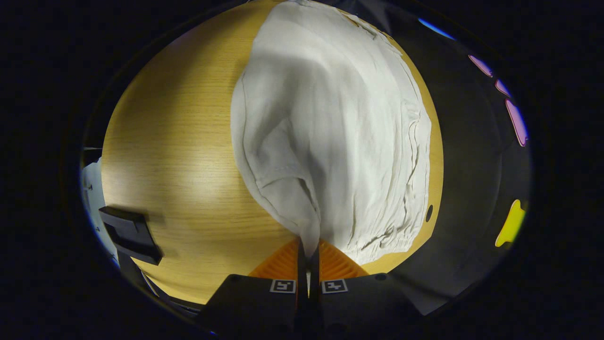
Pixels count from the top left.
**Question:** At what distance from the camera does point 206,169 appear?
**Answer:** 10.5 cm

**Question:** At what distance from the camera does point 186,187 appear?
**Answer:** 9.8 cm

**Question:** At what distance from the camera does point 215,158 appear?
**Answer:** 10.7 cm

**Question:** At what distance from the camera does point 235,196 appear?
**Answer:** 11.7 cm

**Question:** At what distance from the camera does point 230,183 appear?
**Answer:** 11.4 cm

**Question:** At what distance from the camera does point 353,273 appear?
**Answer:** 7.5 cm

